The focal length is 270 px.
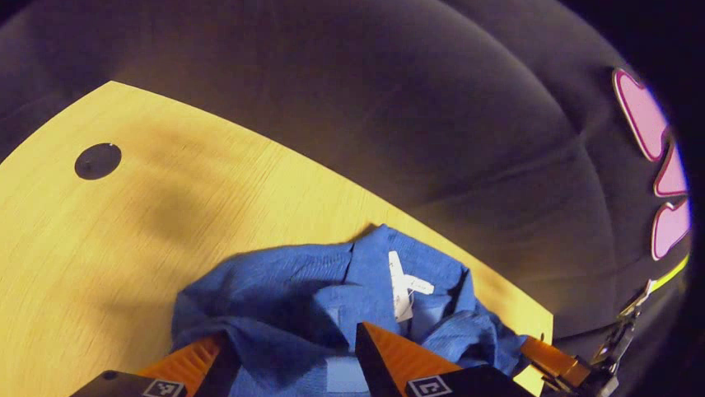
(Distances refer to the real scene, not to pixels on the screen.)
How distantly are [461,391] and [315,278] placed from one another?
7.35 inches

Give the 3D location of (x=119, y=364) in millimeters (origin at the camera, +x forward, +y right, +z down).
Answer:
(111, -192, 156)

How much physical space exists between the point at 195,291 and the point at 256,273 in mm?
57

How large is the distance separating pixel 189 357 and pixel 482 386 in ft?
0.392

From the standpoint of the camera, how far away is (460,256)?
0.395 metres

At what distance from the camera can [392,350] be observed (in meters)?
0.101

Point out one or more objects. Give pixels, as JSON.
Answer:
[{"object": "wooden table", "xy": [41, 263]}, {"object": "white neck tag", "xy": [399, 287]}]

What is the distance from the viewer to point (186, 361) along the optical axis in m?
0.073

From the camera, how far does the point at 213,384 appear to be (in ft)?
0.228

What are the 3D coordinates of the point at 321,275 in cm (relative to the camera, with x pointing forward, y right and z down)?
(23.4, -2.7, 8.1)

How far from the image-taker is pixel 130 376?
45 millimetres

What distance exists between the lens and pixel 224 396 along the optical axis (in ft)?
0.247

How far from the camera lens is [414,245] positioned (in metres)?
0.313

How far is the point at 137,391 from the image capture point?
0.039 metres
